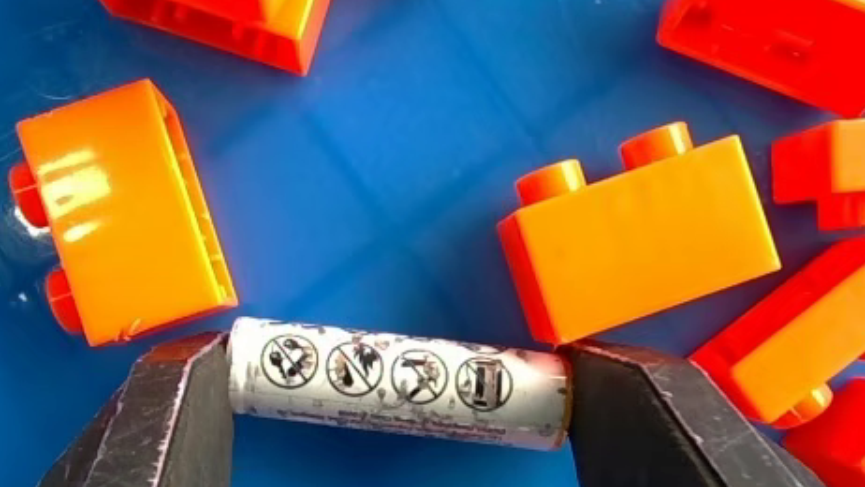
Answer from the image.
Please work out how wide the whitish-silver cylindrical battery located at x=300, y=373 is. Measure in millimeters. Approx. 13 mm.
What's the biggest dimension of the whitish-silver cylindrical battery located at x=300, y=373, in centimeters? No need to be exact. Approx. 5 cm.
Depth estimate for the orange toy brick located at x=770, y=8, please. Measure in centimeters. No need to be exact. Approx. 10 cm.
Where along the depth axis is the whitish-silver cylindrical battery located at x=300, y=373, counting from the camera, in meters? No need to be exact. Approx. 0.10 m.
